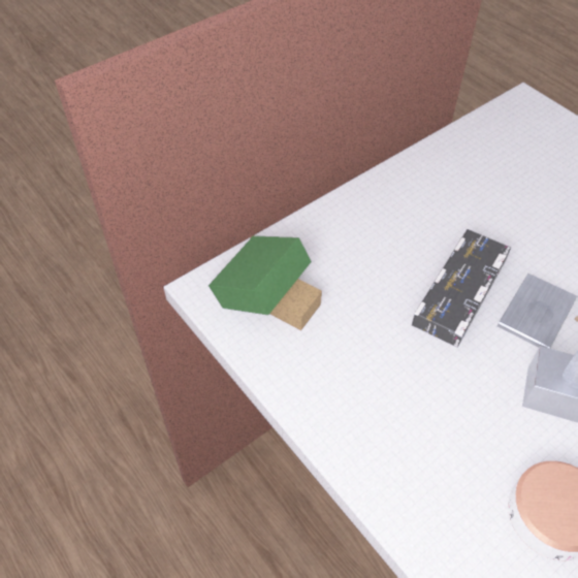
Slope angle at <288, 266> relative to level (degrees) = 61
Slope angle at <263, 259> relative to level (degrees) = 29
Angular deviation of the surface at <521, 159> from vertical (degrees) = 90
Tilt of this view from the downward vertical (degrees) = 37
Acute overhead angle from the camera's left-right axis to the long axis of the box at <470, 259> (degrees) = 58
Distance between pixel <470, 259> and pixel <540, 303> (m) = 0.096
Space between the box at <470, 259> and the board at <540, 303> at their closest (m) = 0.026
